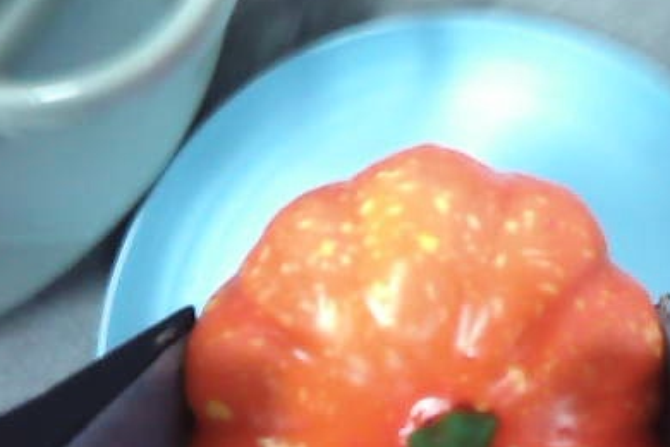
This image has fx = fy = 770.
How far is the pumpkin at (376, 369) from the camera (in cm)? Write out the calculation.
Actual span ≈ 6.8 cm
Opposite edges: (188, 369), (658, 369)
Span in pixels = 658 - 188 = 470 px
Depth = focal length · actual span / span in pixels = 770 · 6.8 / 470 = 11.1 cm
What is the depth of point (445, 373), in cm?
10.3
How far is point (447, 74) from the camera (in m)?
0.252
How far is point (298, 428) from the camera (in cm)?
10.2
